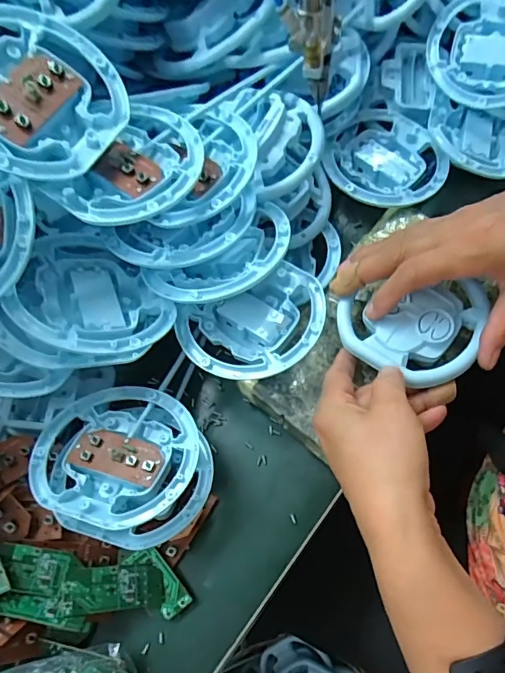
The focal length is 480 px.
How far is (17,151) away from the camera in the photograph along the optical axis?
32.5 centimetres

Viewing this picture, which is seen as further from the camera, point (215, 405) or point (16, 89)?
point (215, 405)

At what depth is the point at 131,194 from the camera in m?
0.337

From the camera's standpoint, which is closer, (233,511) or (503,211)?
(503,211)

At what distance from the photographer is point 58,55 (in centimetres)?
36.0

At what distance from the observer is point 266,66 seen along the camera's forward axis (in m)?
0.412

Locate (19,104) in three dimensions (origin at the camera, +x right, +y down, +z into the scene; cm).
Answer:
(-12.9, -12.4, 33.4)

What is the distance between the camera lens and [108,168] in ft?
1.138

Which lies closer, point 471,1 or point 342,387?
point 342,387

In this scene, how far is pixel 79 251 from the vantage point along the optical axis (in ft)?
1.239

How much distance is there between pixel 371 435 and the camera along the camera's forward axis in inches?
10.07

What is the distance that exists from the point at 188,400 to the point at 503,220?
0.830 feet

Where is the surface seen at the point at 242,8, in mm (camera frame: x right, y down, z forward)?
(-2, -228, 417)

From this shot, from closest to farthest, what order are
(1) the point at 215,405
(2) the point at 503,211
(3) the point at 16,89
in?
(2) the point at 503,211 < (3) the point at 16,89 < (1) the point at 215,405

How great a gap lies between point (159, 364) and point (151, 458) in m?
0.100

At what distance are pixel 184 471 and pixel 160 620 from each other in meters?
0.108

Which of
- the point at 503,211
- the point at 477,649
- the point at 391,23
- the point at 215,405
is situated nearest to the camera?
the point at 477,649

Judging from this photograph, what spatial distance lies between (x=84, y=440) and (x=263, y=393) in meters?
0.126

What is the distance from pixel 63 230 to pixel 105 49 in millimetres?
127

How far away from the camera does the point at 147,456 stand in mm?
324

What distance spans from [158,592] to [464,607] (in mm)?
206

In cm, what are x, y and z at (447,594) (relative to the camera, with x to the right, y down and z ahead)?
(9.7, 12.9, 21.0)

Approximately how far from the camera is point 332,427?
274 mm
